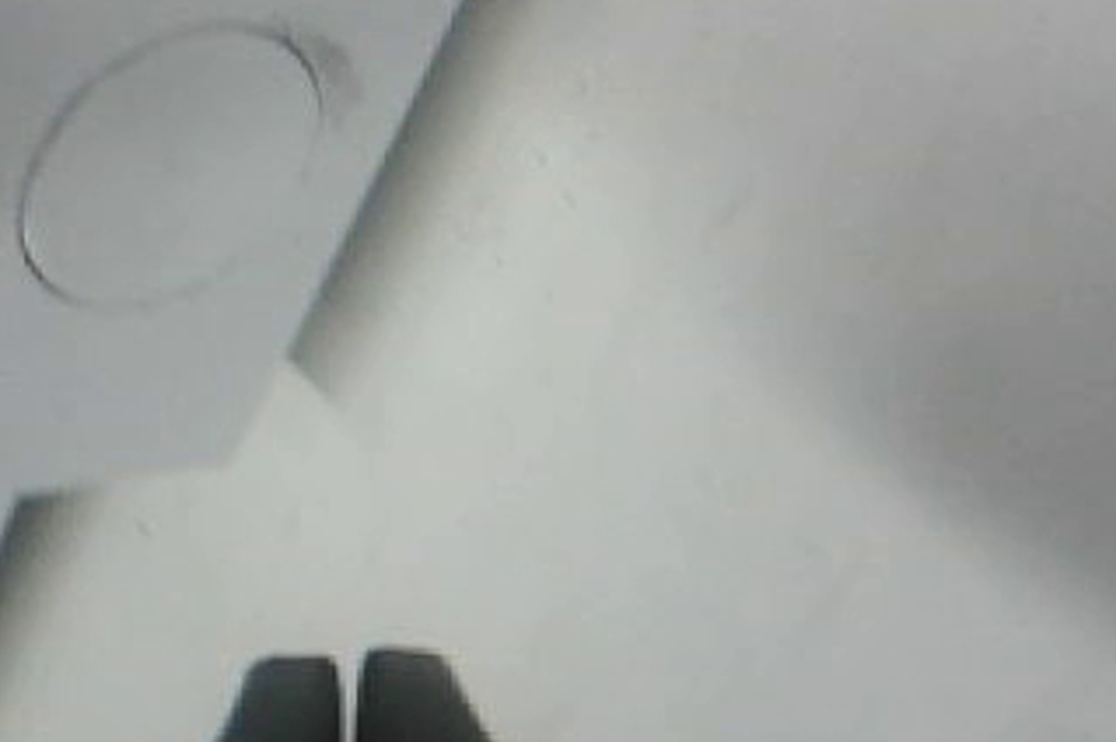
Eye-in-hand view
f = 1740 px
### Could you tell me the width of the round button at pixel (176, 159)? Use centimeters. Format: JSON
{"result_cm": 3.4}

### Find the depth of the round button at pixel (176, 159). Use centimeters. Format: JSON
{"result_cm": 17.5}

